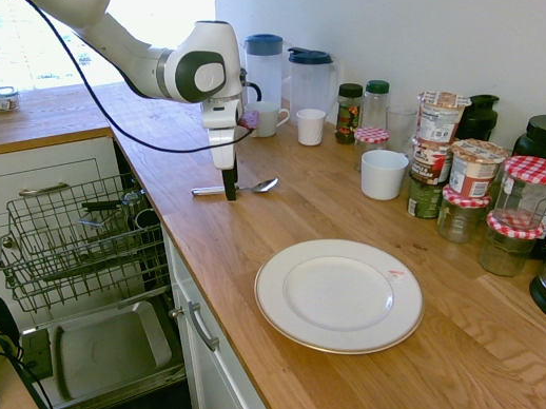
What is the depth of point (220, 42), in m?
0.716
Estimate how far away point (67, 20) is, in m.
0.530
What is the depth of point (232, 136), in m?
0.757
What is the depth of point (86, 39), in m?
0.628
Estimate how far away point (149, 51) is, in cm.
70.8
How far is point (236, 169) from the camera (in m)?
0.936
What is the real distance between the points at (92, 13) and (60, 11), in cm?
3.7
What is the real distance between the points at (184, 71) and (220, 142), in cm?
14.5
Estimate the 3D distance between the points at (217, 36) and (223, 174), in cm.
26.0
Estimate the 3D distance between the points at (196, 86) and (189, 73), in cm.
2.5
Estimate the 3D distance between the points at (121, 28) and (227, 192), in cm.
35.7
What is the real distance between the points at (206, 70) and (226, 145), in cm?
14.0
